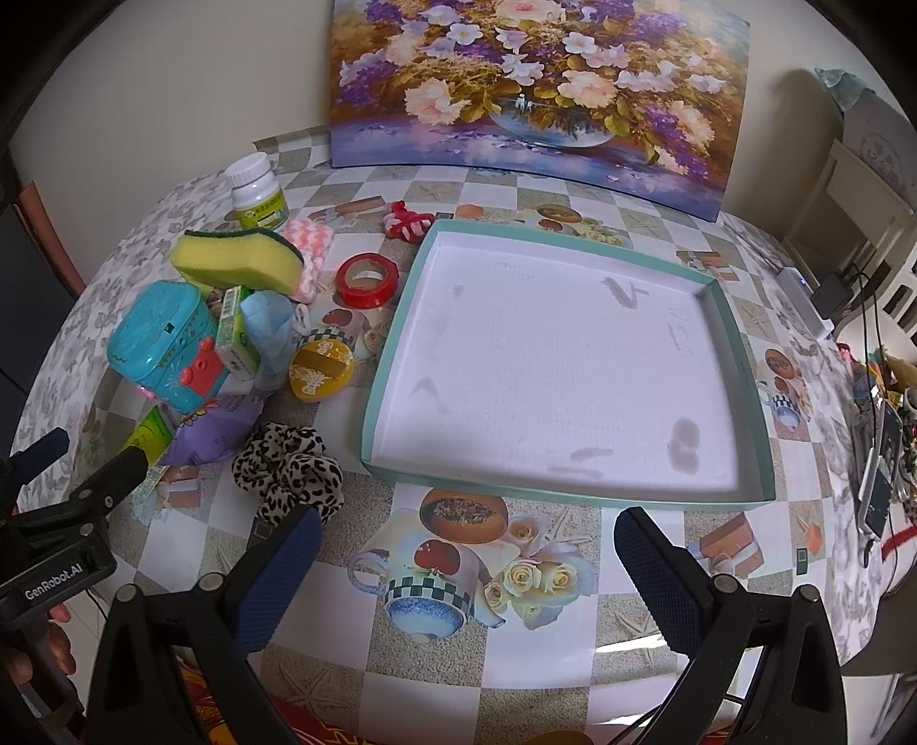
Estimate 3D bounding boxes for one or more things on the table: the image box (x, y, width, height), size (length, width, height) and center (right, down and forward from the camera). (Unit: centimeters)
- purple plastic packet: [158, 394, 106, 72]; [9.3, 3.7, 4.4]; [-16.6, 4.5, 19.5] cm
- white shallow box: [361, 220, 413, 288]; [30.9, 23.9, 1.9]; [10.8, -2.2, 25.5] cm

